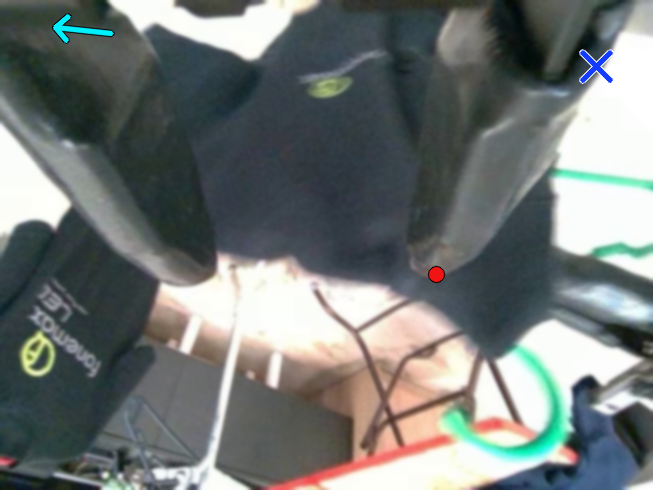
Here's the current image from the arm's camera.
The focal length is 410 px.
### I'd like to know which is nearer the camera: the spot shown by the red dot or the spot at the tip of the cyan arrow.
spot at the tip of the cyan arrow

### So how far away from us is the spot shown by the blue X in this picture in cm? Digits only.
6

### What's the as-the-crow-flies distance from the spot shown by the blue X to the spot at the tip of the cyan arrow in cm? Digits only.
8

